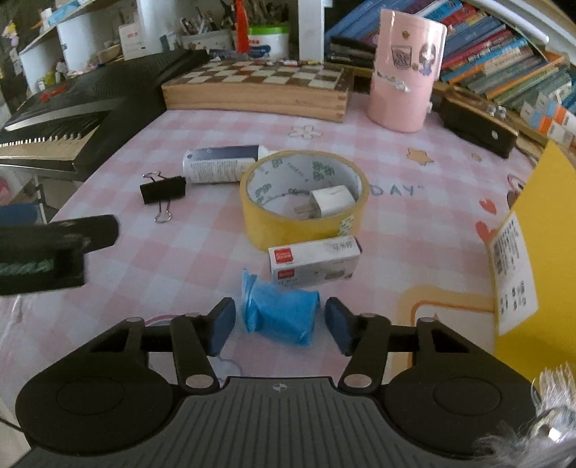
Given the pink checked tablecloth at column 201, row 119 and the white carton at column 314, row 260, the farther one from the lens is the pink checked tablecloth.
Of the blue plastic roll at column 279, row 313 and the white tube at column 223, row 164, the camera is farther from the white tube.
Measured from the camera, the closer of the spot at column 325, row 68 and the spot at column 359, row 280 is the spot at column 359, row 280.
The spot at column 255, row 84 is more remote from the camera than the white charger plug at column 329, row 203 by 5.0 inches.
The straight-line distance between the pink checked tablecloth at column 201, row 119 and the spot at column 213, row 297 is 11.1 inches.
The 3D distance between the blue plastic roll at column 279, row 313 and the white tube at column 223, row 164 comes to 5.8 inches.
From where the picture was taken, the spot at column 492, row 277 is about 6.7 inches away.
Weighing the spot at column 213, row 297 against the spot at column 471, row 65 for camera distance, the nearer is the spot at column 213, row 297.
